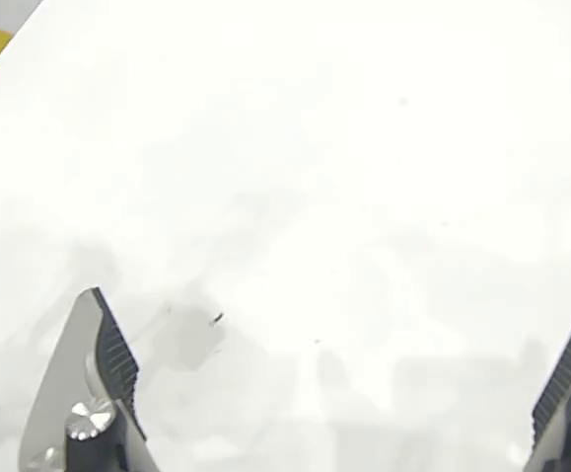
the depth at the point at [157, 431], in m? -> 0.32
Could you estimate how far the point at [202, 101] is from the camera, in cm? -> 44
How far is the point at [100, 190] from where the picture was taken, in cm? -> 44
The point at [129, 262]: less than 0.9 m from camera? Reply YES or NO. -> YES
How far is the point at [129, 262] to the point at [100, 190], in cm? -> 9
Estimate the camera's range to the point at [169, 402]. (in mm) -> 326
